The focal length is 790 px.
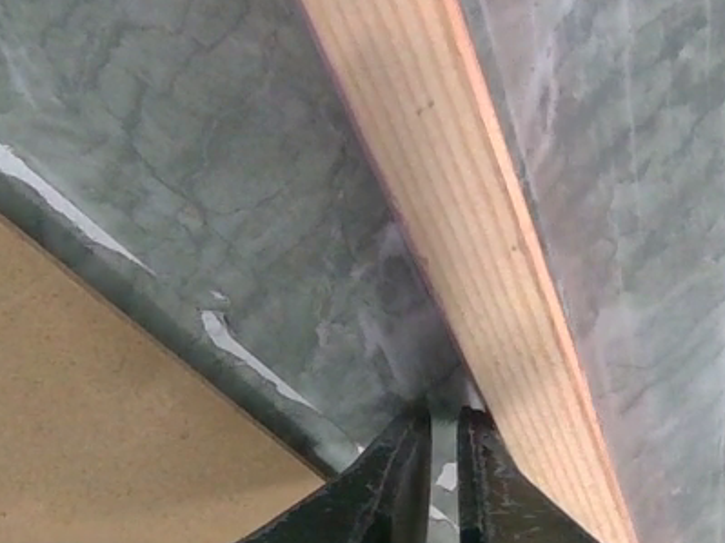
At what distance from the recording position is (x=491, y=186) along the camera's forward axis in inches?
4.69

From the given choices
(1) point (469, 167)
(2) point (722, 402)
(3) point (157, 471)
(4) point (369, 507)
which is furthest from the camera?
(2) point (722, 402)

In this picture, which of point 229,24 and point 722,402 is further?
point 722,402

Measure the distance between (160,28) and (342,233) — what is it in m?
0.039

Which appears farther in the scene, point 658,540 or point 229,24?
point 658,540

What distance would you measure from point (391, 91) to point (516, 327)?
0.155 ft

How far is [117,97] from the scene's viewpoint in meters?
0.112

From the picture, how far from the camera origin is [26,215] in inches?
4.61

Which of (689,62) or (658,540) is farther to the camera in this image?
(658,540)

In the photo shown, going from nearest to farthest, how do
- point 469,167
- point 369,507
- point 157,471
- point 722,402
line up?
point 369,507 → point 469,167 → point 157,471 → point 722,402

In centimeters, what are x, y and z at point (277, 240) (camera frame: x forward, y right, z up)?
(12.7, -1.3, 0.5)

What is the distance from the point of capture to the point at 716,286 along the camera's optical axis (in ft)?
0.492

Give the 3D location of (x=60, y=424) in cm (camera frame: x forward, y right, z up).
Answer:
(13.1, -4.7, -2.5)

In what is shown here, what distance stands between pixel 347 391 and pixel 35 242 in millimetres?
56

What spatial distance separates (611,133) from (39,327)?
3.73 inches

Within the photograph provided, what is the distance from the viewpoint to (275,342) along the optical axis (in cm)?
13.5

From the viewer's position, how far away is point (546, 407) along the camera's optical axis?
0.471ft

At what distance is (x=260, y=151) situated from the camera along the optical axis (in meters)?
0.119

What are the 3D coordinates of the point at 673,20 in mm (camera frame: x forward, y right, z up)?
(122, 50, 40)

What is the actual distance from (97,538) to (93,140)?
0.237 feet

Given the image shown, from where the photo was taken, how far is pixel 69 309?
0.123m

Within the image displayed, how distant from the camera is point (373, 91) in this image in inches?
4.35

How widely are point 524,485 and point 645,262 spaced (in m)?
0.063
